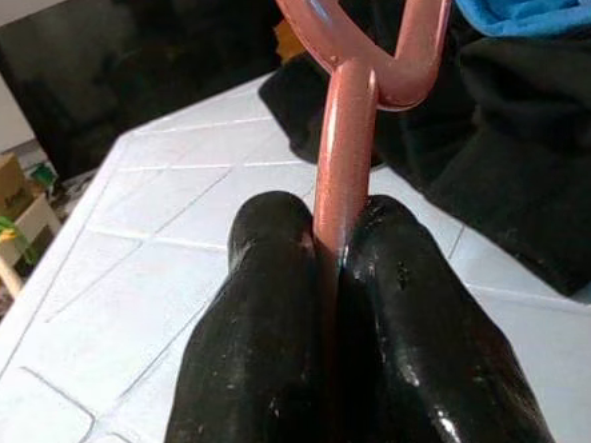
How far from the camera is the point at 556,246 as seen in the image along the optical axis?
0.195 metres

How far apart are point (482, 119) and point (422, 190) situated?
51 mm

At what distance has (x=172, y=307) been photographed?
30.1 centimetres

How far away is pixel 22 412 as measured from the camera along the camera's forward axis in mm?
270

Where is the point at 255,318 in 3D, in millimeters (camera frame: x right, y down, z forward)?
(-5, 11, 63)

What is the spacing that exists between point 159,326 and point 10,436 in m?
0.083

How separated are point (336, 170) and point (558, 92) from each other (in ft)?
0.517

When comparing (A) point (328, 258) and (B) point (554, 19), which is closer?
(A) point (328, 258)

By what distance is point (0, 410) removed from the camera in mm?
279

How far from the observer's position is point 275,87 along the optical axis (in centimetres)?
42.5

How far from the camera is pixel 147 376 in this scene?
0.255m

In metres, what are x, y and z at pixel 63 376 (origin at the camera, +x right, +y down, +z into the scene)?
(-0.119, 0.079, 0.282)

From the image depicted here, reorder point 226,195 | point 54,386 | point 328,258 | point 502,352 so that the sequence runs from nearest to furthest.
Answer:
1. point 502,352
2. point 328,258
3. point 54,386
4. point 226,195

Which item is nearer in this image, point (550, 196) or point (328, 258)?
point (328, 258)

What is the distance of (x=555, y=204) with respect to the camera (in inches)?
7.91

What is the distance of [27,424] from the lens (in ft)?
0.851

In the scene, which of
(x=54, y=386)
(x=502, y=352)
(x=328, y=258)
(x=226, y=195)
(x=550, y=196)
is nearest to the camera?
(x=502, y=352)

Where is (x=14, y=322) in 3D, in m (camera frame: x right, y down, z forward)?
(-0.186, 0.066, 0.362)

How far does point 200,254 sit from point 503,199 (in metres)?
0.192

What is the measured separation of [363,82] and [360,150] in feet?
0.044

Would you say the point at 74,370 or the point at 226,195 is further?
the point at 226,195

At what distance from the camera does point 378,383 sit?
0.067 metres

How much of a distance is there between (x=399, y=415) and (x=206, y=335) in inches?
0.93
